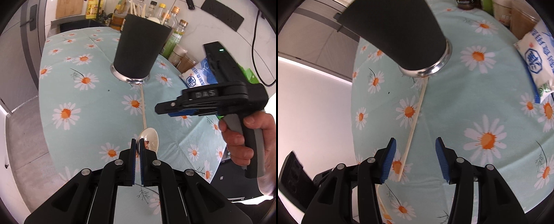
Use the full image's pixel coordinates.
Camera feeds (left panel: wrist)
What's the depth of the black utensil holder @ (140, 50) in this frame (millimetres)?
Approximately 195mm

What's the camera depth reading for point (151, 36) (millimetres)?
Approximately 168mm

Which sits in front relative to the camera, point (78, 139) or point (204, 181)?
Point (204, 181)

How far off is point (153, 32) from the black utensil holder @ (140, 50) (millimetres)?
Approximately 49mm

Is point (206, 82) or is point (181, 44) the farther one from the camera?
Point (181, 44)

